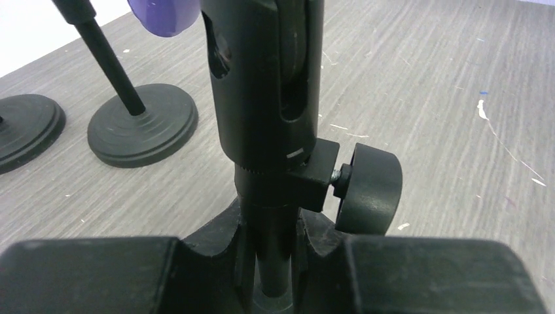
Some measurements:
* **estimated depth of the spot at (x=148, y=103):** 29.5 cm
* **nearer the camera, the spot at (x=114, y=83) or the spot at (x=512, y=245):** the spot at (x=512, y=245)
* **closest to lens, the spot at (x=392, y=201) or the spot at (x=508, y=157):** the spot at (x=392, y=201)
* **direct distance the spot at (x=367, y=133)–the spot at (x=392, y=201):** 20.2 cm
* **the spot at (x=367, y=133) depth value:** 27.4 cm
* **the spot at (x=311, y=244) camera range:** 7.3 cm
